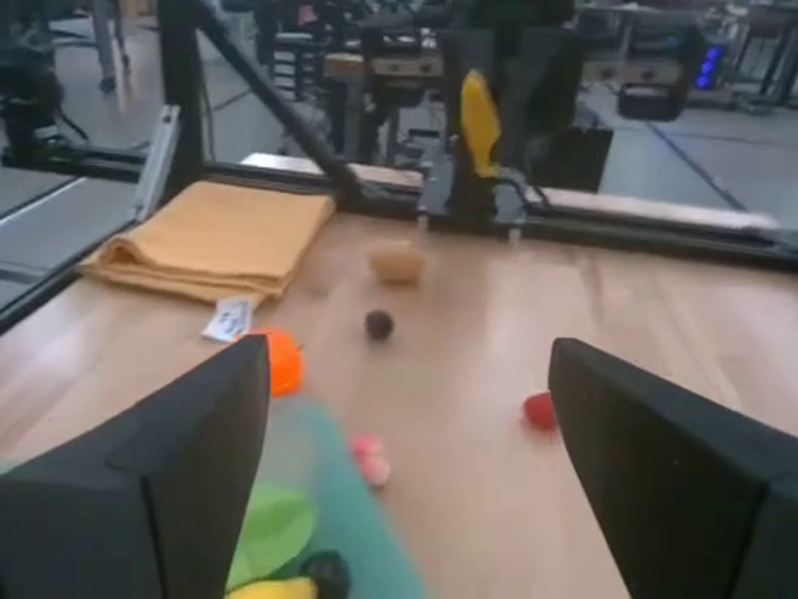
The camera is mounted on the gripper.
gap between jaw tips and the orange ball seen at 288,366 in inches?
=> 11
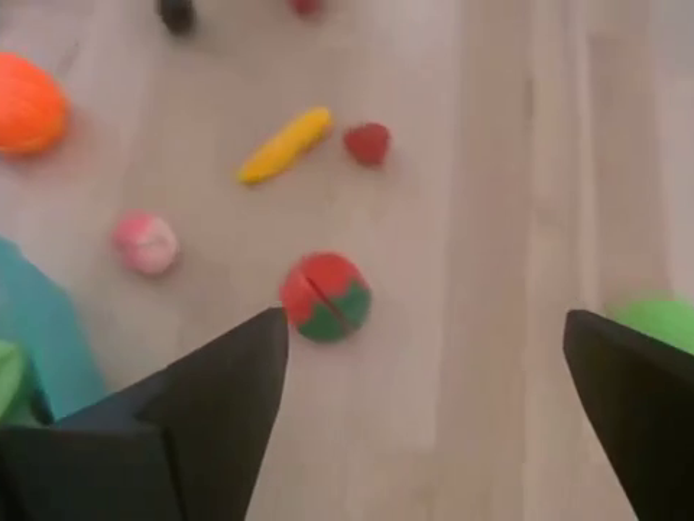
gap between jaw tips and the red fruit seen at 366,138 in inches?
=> 7
